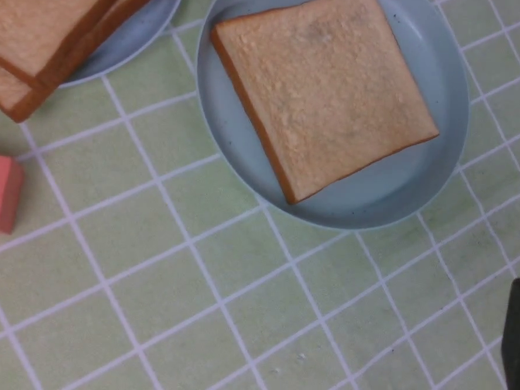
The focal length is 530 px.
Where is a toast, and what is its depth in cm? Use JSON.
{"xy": [327, 89], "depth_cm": 33.1}
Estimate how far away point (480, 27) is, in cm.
41.2
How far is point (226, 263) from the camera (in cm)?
30.7
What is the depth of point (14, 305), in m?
0.265
